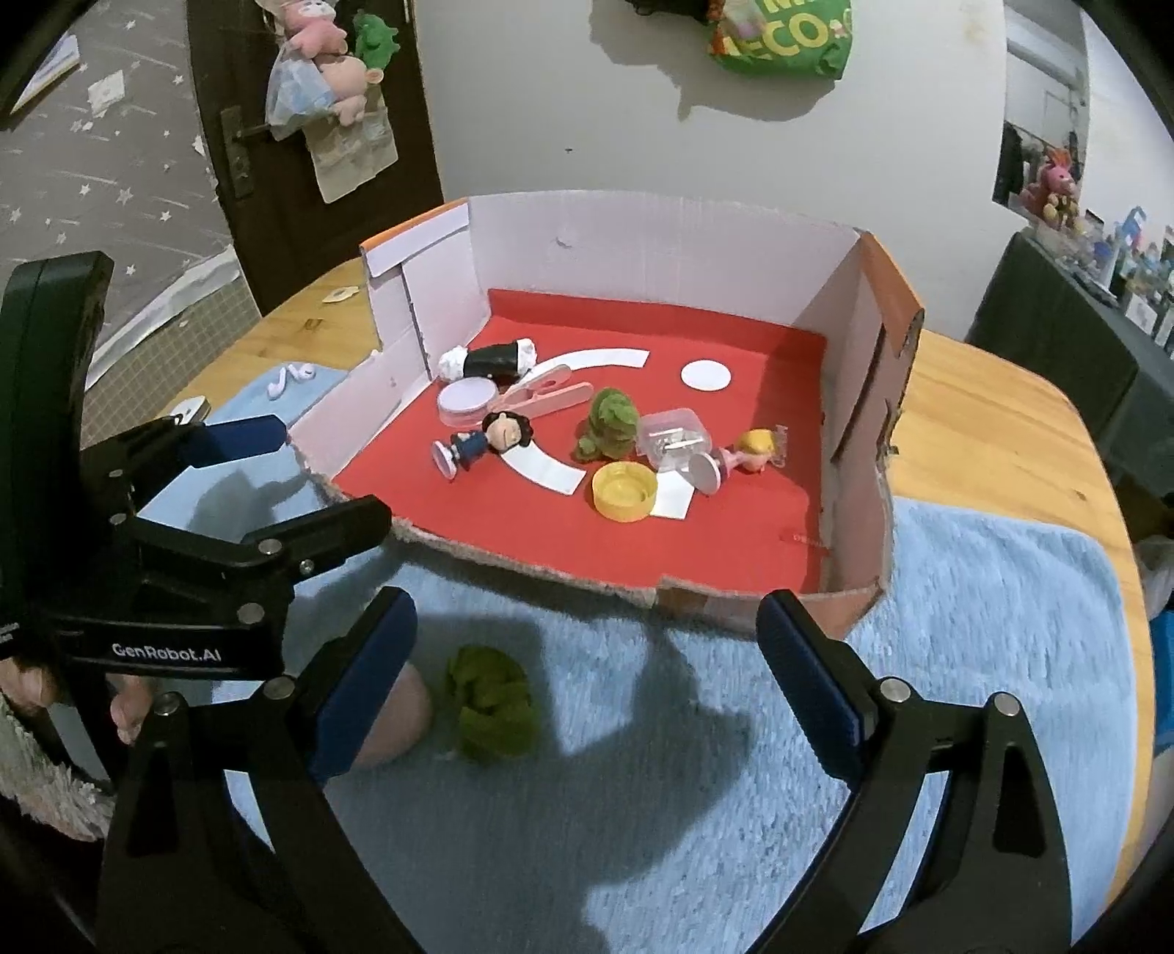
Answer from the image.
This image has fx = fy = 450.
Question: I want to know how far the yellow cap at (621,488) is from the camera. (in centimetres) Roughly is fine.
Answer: 21 cm

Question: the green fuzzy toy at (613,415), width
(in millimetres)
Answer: 26 mm

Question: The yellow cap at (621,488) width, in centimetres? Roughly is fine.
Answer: 3 cm

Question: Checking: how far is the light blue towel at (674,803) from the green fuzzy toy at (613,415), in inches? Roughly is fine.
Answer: 7 in

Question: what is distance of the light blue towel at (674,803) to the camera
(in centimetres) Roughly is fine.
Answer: 13 cm

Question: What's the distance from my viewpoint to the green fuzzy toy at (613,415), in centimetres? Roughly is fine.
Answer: 22 cm

